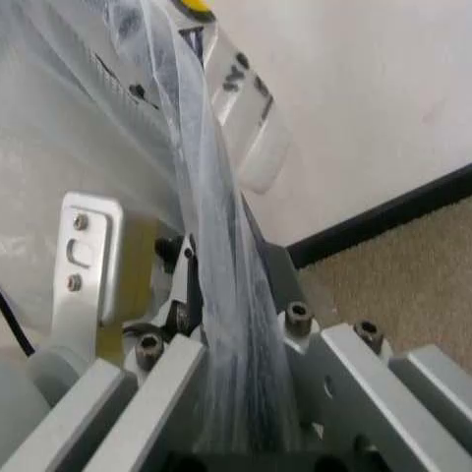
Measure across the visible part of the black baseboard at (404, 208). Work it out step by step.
True size ≈ 4.5 cm
Edge pixels: (399, 196), (410, 221)
Apparent size = √((410 − 399)² + (221 − 196)²) = 27 px
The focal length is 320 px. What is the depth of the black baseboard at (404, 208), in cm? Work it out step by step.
Distance from the camera = focal length × true size / apparent size = 320 × 4.5 / 27 = 53.3 cm
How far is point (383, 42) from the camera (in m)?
0.39
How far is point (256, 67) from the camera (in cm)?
39.4
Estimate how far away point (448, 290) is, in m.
0.48
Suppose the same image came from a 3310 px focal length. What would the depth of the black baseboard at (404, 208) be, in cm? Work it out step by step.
Distance from the camera = focal length × true size / apparent size = 3310 × 4.5 / 27 = 551.7 cm
